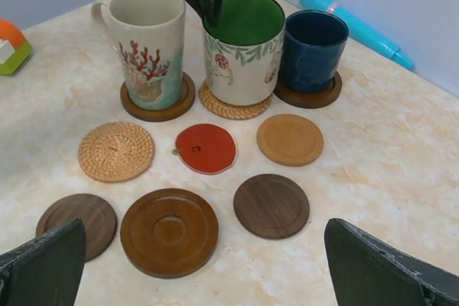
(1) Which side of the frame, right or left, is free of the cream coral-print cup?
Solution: right
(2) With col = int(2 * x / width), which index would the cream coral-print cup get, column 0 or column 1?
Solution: column 0
